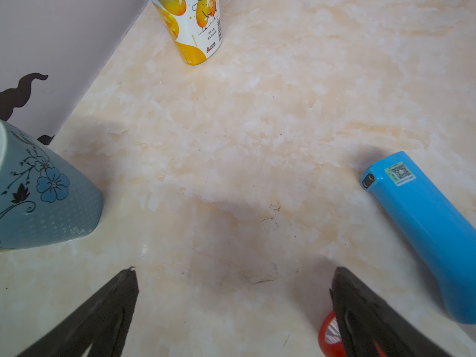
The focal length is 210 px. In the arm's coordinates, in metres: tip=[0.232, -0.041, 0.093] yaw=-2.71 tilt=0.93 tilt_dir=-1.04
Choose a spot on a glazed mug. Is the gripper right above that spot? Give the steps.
Glazed mug: at (14, 199)
Where the gripper would land: (243, 279)
Error right in the picture ≈ -0.135 m
Error up in the picture ≈ 0.042 m
Picture right, in the arm's axes = (cos(yaw), sin(yaw)) = (cos(-2.71), sin(-2.71)) = (-0.908, -0.418)
Picture up, in the arm's axes = (-sin(yaw), cos(yaw)) = (0.418, -0.908)
Move = error right × picture right + error up × picture up = -0.135 × (-0.908, -0.418) + 0.042 × (0.418, -0.908) = (0.140, 0.018) m
Goal = tip + move = (0.232, -0.041) + (0.140, 0.018) = (0.372, -0.023) m
Distance to move = √(0.140² + 0.018²) = 0.141 m
Lined up (within 0.02 m)? 0.141 ≥ 0.02, so no
